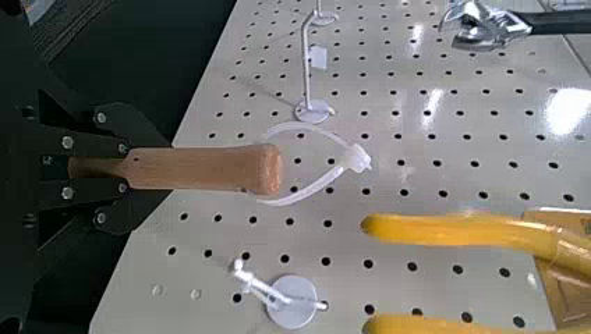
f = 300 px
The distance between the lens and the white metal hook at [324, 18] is 39.2 centimeters.
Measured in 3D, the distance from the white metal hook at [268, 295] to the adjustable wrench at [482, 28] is 22.8 centimeters.
